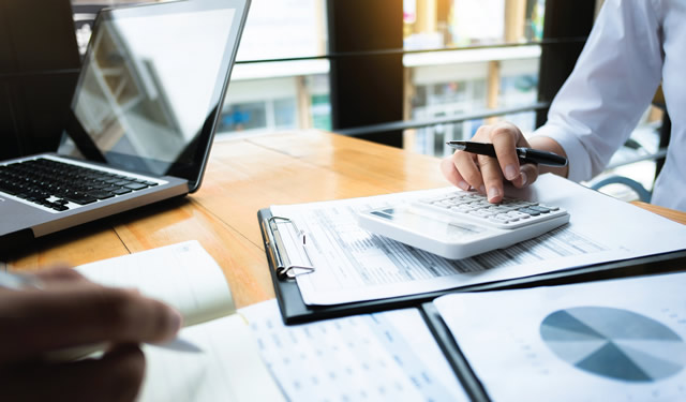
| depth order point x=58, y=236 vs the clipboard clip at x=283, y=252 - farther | point x=58, y=236 |
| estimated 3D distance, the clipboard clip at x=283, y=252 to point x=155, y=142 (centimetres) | 32.0 |
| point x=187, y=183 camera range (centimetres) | 69.6 |
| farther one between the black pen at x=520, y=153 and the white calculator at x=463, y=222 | black pen |
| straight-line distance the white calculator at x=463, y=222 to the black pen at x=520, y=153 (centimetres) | 17.2 |
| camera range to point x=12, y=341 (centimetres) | 30.6 |
